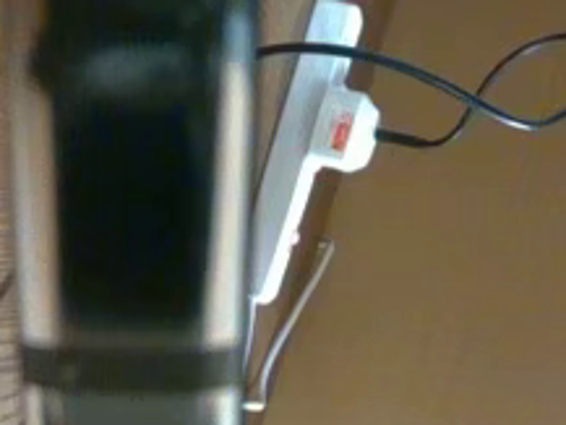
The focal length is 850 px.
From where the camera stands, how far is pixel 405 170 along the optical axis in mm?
938

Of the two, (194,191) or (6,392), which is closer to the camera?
(194,191)

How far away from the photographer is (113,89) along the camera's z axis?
0.169 ft

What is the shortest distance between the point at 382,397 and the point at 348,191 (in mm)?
227

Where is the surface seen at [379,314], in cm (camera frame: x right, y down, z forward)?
(10.1, 11.1, 93.5)

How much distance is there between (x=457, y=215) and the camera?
0.926 metres

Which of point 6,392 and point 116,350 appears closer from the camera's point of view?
point 116,350

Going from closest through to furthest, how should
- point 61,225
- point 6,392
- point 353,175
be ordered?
point 61,225 < point 6,392 < point 353,175

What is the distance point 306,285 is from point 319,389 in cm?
11.9

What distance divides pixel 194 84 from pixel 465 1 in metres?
0.929

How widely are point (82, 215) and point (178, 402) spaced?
0.048ft

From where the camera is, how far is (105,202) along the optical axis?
53 mm

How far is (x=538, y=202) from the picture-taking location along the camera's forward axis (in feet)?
2.991

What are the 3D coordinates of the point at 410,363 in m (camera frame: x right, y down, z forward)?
(0.134, 0.163, 0.926)

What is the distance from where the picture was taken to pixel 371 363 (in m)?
0.934

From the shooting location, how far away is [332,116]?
1.823ft

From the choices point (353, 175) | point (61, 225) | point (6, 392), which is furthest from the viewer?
point (353, 175)

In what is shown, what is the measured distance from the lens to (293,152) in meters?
0.565

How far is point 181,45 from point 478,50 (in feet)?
3.007

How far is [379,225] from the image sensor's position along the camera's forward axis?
940 millimetres

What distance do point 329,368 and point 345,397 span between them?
36 millimetres

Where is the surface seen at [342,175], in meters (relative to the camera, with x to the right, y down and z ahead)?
(0.062, -0.039, 0.953)
